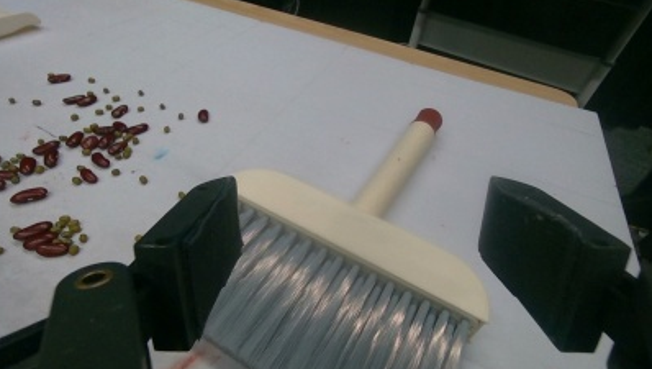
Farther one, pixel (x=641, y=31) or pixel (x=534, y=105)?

pixel (x=641, y=31)

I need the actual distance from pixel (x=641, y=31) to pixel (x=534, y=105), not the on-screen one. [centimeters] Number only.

139.4

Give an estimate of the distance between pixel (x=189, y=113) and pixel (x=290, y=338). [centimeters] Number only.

21.0

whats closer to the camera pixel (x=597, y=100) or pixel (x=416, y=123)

pixel (x=416, y=123)

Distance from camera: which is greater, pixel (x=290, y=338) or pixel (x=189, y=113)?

pixel (x=189, y=113)

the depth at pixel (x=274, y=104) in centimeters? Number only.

32.0

